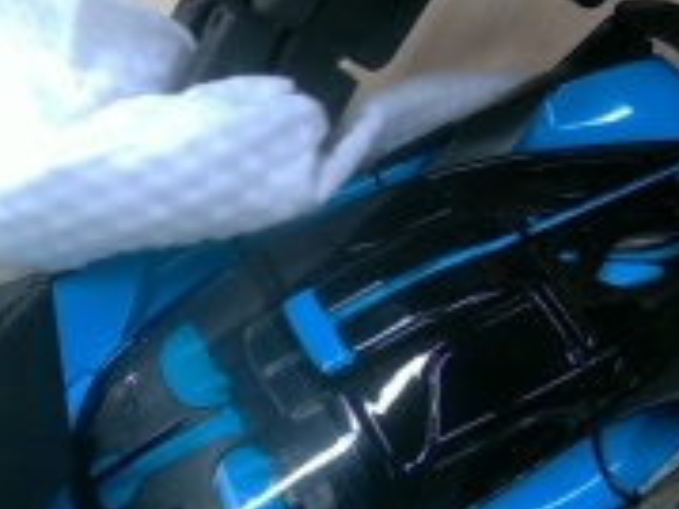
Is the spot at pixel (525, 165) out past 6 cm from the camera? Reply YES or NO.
YES

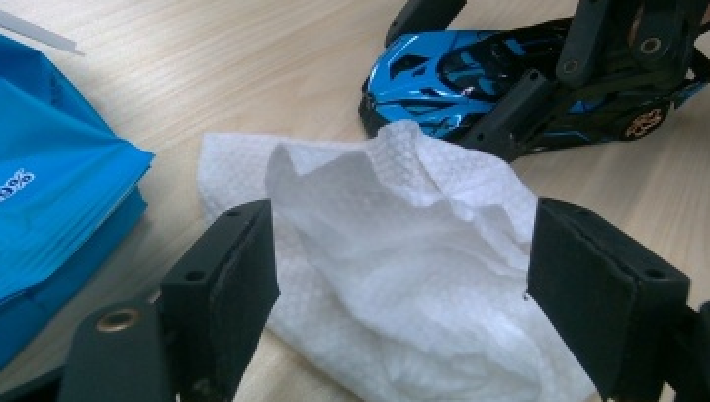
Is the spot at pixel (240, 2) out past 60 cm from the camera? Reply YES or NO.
NO

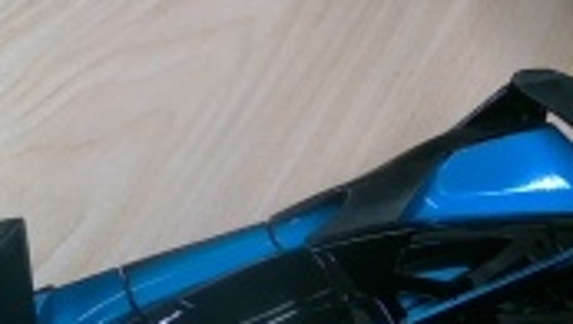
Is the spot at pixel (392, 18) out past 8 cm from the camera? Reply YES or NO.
YES

